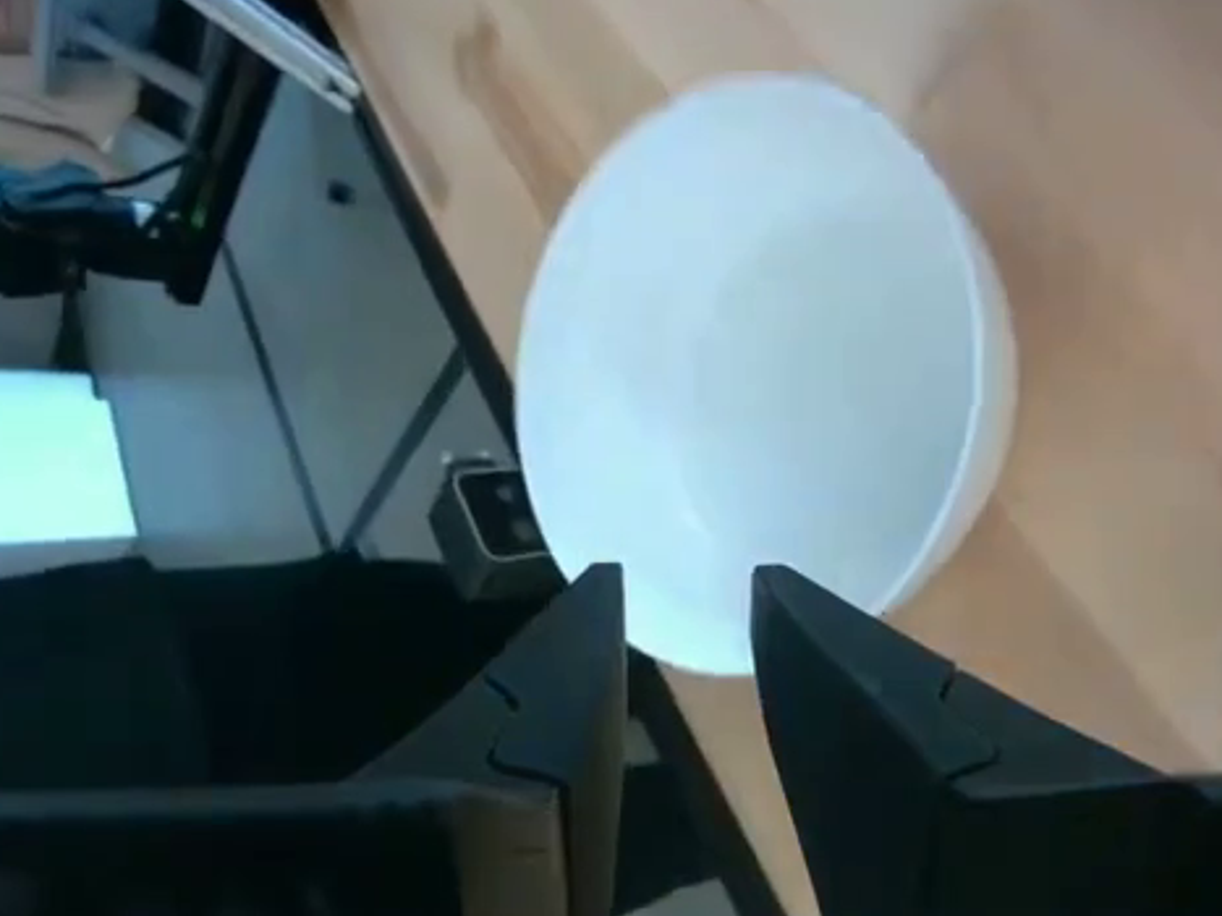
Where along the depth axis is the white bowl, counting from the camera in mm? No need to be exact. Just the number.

286

